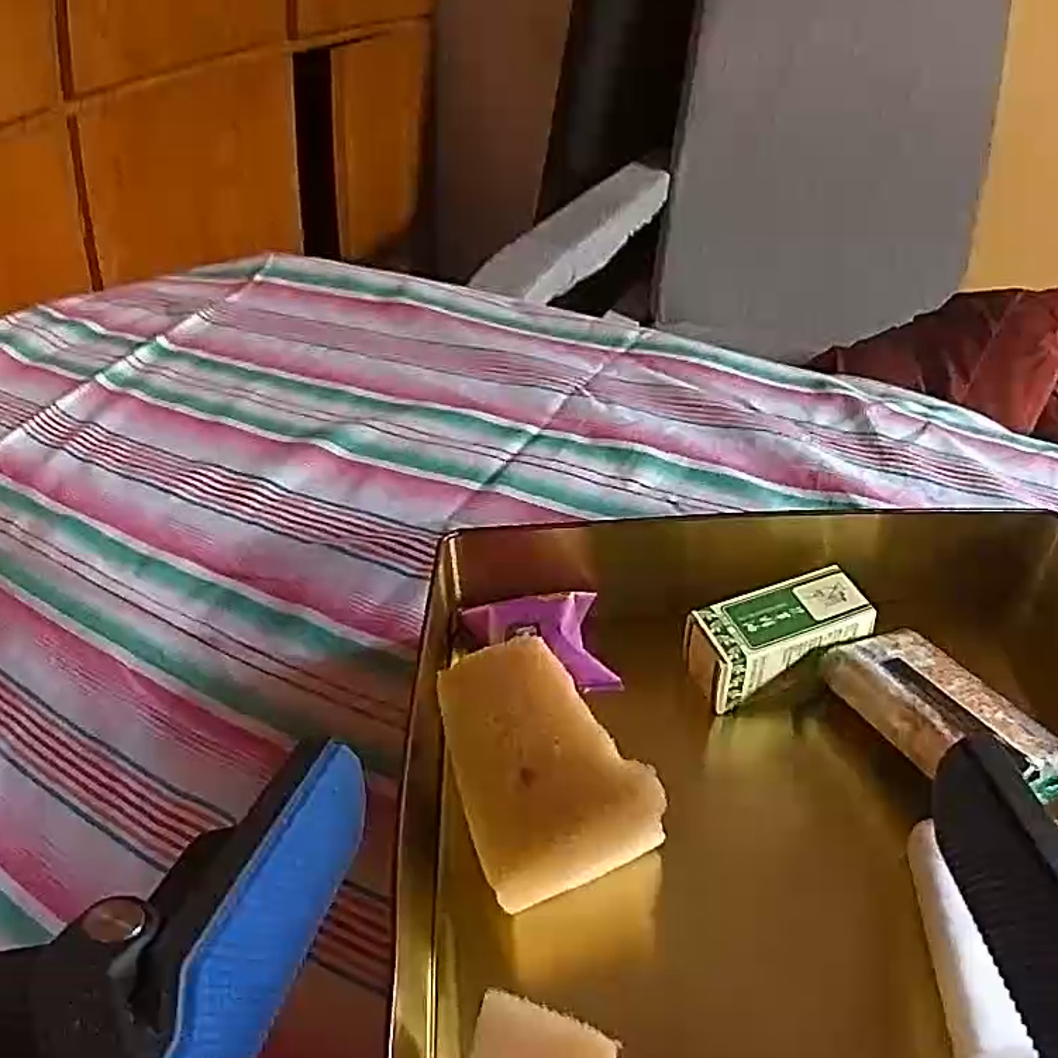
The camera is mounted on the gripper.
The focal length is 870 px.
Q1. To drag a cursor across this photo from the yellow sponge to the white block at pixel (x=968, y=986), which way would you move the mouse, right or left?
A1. right

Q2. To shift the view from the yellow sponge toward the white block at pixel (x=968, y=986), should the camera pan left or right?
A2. right

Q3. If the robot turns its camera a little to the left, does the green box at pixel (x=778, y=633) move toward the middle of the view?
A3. no

